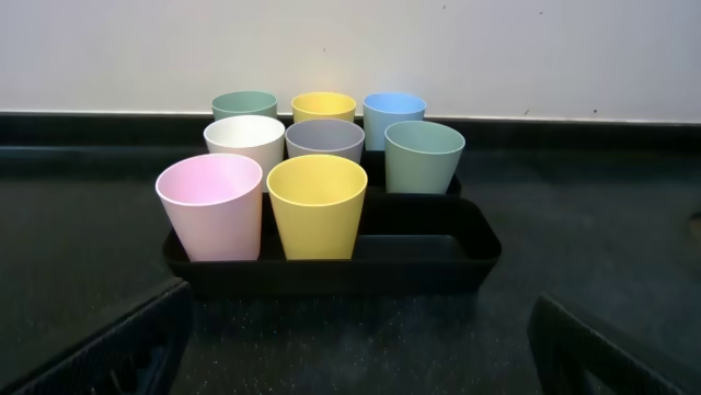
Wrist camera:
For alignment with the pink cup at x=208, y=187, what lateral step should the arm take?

Roughly 11.7 cm to the left.

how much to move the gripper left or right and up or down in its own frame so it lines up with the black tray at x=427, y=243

The sideways and vertical offset from the gripper's axis to the black tray at x=427, y=243 is 6.7 cm to the right and 11.4 cm down.

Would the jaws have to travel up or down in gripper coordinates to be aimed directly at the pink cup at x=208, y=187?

In the end effector's frame, the vertical direction toward the pink cup at x=208, y=187 is down.

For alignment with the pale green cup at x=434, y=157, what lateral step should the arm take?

Roughly 6.4 cm to the right.

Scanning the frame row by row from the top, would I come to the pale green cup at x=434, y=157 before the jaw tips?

Yes.

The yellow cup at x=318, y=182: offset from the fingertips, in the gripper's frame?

It's 3.4 cm to the left, 4.6 cm down and 19.8 cm forward in the gripper's frame.

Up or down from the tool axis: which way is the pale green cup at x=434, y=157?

It's down in the gripper's frame.

